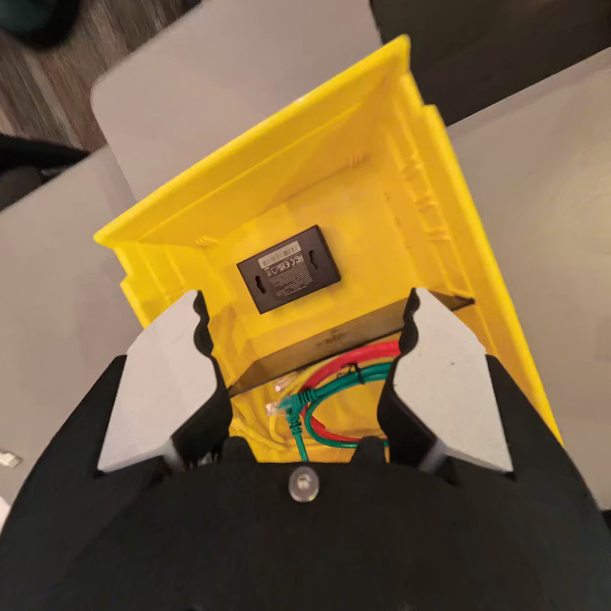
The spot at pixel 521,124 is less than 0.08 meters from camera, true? nope
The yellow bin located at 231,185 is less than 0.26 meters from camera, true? yep
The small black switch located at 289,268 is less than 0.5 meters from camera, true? yep
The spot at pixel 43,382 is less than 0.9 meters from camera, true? yep
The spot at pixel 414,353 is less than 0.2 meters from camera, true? yep
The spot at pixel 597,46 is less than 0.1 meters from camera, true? nope
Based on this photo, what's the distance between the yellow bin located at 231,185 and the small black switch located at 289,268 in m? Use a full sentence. Taking depth into account, the yellow bin located at 231,185 and the small black switch located at 289,268 are 0.081 meters apart.
